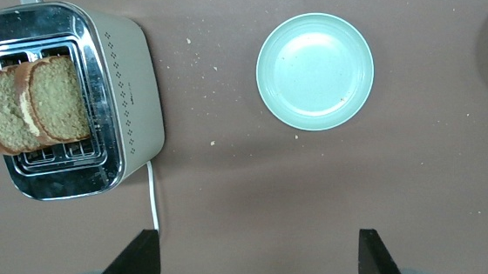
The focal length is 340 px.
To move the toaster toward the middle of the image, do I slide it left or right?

right

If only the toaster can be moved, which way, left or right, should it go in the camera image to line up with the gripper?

right

